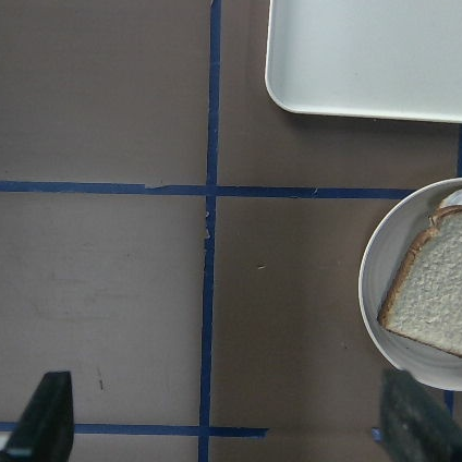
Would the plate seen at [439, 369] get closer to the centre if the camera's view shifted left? no
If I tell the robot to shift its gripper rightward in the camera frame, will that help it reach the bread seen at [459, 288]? yes
